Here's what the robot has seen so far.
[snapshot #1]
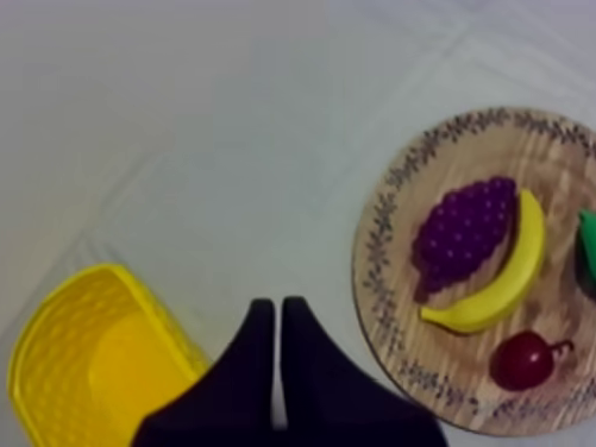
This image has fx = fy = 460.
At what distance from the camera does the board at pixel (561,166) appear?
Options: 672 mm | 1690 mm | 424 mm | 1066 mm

424 mm

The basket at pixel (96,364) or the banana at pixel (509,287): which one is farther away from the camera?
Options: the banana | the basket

the basket

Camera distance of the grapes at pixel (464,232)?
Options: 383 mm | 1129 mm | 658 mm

383 mm

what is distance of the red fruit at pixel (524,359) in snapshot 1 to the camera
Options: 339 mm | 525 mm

339 mm

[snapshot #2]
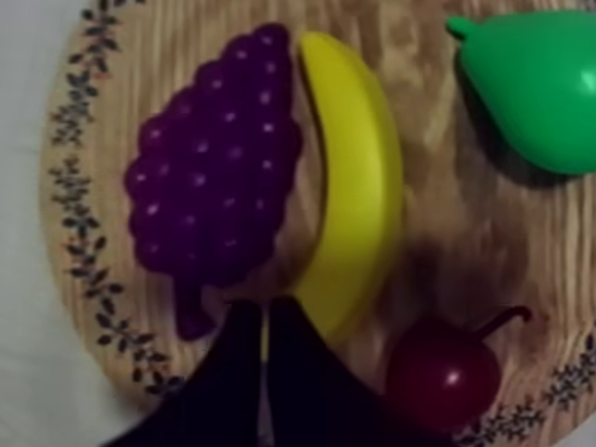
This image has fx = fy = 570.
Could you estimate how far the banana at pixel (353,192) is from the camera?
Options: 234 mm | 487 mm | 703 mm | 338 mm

234 mm

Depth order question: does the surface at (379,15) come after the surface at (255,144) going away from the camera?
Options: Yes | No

Yes

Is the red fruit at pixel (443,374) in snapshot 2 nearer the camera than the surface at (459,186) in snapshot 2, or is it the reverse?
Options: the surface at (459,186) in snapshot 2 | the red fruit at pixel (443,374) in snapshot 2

the red fruit at pixel (443,374) in snapshot 2

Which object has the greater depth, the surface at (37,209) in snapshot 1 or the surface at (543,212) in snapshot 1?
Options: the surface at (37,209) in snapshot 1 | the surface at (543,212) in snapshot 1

the surface at (37,209) in snapshot 1

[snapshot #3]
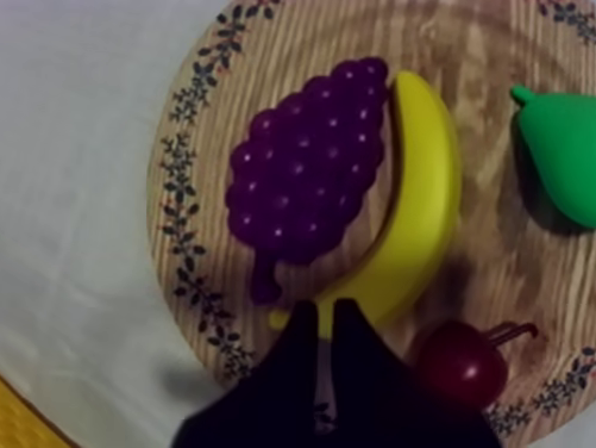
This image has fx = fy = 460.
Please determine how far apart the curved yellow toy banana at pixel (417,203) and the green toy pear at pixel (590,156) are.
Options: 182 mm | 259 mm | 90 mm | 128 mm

90 mm

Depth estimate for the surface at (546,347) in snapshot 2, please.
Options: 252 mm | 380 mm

252 mm

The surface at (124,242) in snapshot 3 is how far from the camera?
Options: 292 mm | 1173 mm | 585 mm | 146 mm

292 mm

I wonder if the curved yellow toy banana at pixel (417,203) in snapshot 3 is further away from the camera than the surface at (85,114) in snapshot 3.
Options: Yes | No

No

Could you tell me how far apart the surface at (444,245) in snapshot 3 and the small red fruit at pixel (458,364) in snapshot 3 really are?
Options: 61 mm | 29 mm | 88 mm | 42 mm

61 mm

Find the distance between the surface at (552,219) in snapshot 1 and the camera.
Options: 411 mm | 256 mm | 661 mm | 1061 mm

411 mm

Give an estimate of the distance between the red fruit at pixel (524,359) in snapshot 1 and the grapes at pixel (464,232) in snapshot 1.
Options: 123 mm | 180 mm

123 mm

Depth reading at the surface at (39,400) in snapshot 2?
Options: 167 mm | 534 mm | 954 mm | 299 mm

299 mm

